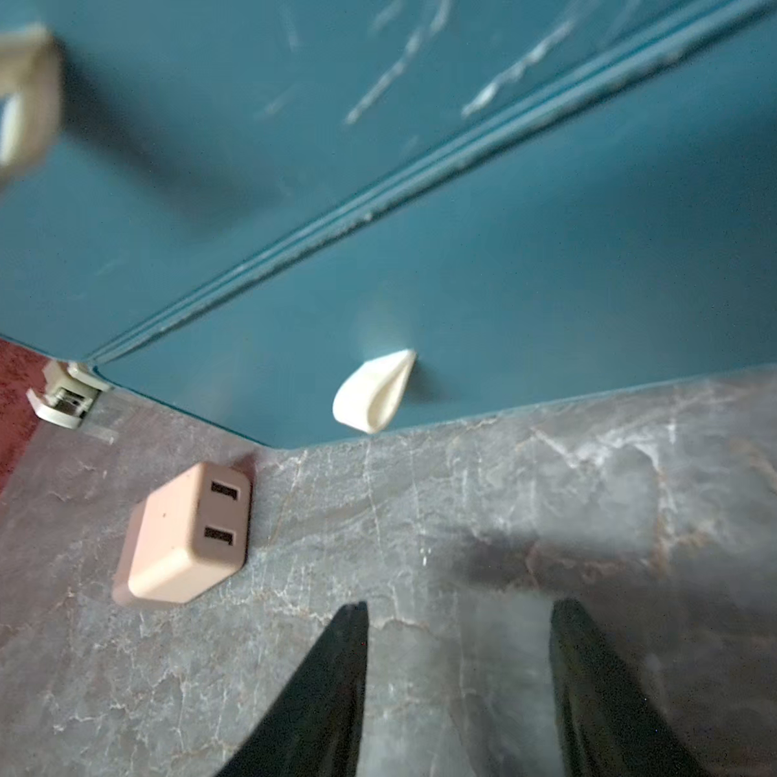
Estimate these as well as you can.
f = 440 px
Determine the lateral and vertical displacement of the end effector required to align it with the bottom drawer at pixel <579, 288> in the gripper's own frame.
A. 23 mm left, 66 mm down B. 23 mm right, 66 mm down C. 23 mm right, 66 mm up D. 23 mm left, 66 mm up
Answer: C. 23 mm right, 66 mm up
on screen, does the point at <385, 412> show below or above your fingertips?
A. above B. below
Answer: A. above
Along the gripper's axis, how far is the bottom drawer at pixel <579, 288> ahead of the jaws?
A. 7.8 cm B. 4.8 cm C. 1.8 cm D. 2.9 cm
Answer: C. 1.8 cm
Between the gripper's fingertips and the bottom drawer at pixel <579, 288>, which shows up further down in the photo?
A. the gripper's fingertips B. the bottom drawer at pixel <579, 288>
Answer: A. the gripper's fingertips
